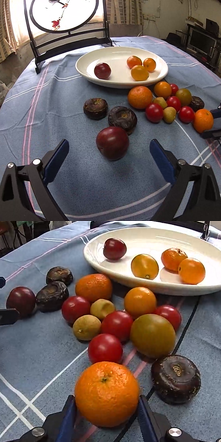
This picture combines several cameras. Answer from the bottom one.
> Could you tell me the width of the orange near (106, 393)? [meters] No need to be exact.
Approx. 0.04 meters.
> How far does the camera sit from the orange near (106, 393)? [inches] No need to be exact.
Approx. 4 inches.
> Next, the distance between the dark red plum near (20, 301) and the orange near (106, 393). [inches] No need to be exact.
Approx. 6 inches.
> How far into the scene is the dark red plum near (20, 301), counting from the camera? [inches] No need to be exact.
Approx. 7 inches.
